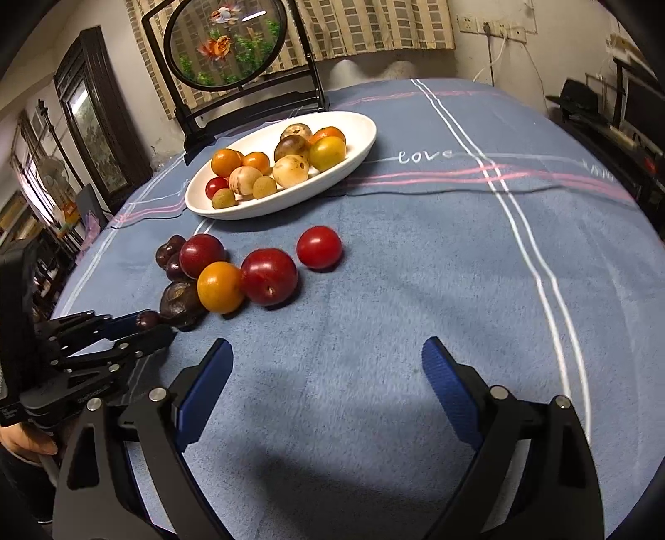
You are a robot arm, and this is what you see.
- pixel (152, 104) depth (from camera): 39.5 inches
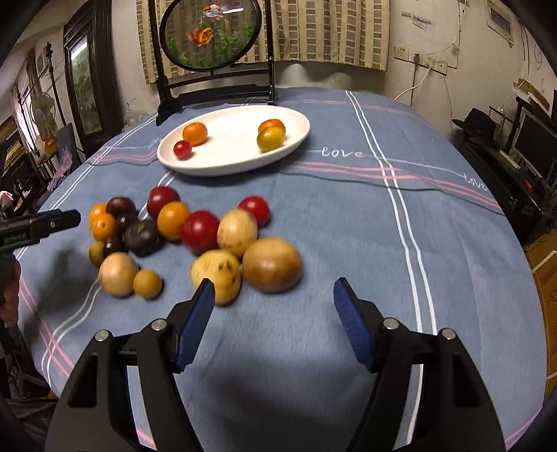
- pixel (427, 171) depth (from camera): 10.0 inches
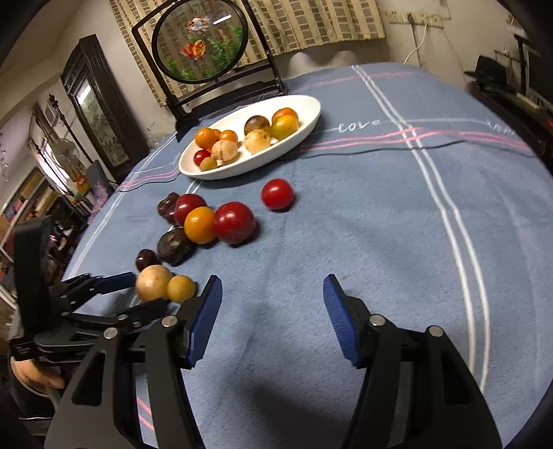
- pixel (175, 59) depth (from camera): 17.1 inches
